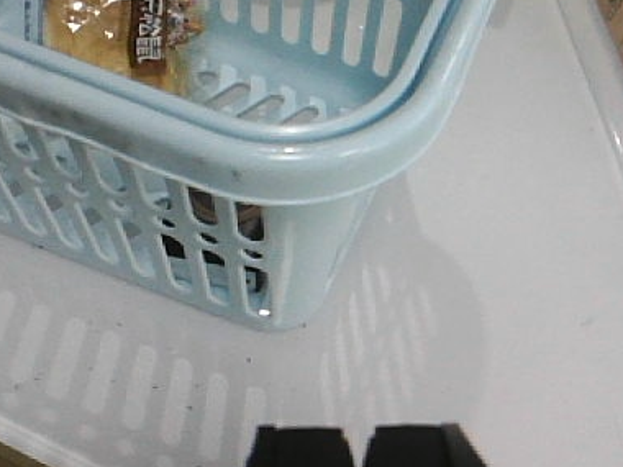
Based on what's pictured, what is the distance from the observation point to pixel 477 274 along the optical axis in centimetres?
43.2

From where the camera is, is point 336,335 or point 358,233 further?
point 358,233

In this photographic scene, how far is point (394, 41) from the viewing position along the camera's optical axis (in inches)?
17.44

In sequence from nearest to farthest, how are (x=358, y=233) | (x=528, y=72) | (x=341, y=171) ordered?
(x=341, y=171)
(x=358, y=233)
(x=528, y=72)

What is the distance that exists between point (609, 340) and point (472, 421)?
89 mm

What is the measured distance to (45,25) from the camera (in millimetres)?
434

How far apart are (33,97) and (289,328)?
19.1 centimetres

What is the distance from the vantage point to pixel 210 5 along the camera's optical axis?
48.2cm

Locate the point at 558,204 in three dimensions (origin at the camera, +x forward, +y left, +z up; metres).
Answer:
(0.461, -0.142, 0.017)

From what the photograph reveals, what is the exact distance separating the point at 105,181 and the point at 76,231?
81mm

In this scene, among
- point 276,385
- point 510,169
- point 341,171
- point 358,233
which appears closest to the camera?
point 341,171

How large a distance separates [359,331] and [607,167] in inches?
7.40

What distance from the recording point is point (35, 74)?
24.3 centimetres

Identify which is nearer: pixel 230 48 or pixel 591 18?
pixel 230 48

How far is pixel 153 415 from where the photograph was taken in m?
0.382

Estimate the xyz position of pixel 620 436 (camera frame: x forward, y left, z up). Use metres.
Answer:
(0.387, -0.151, -0.099)

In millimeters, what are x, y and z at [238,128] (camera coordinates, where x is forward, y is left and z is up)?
(236, 21, 30)

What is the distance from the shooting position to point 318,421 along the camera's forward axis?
0.383 metres

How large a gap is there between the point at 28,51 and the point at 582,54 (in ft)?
1.261

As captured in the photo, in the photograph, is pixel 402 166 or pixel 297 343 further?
pixel 297 343

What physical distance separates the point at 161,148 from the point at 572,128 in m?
0.326

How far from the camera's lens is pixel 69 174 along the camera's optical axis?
325 millimetres

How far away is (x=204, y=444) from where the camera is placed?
0.375 meters
